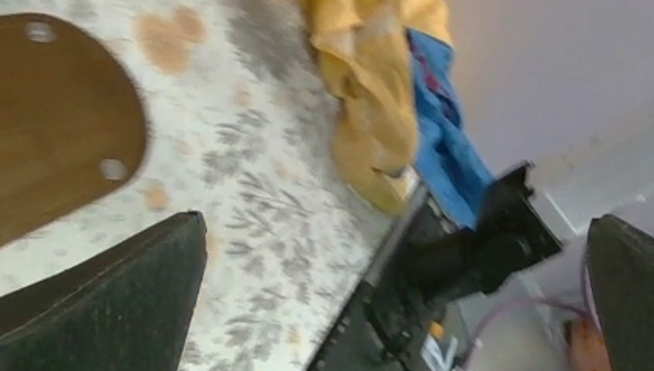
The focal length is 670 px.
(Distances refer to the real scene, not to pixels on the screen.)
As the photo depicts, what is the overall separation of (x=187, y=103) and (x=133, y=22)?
64 mm

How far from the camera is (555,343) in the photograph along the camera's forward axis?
2.954 feet

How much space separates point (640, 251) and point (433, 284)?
495 millimetres

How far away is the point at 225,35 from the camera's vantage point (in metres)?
0.54

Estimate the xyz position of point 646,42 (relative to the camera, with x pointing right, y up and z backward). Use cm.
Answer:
(38.9, 17.3, -76.3)

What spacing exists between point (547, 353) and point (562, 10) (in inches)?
17.25

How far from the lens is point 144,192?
40.8 centimetres

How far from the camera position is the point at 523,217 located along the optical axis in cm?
52.9

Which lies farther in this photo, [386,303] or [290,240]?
[386,303]

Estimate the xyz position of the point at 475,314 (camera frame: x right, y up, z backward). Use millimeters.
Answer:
(161, -137, -717)

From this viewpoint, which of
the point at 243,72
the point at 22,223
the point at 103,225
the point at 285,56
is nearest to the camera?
the point at 22,223

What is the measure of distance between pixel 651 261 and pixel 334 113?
0.53 m

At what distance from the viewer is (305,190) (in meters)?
0.55

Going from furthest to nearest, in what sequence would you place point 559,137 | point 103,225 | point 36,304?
point 559,137
point 103,225
point 36,304

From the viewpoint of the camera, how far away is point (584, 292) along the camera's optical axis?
91.2cm

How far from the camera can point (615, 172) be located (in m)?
0.49

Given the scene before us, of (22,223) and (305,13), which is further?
(305,13)

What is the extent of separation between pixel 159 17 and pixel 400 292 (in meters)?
0.30

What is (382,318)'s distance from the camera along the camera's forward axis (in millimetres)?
554

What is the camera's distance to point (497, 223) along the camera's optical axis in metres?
0.55

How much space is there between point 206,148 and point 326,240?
131 millimetres

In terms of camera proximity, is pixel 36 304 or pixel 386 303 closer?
pixel 36 304

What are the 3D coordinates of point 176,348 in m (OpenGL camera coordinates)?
(-0.029, -0.032, -0.139)
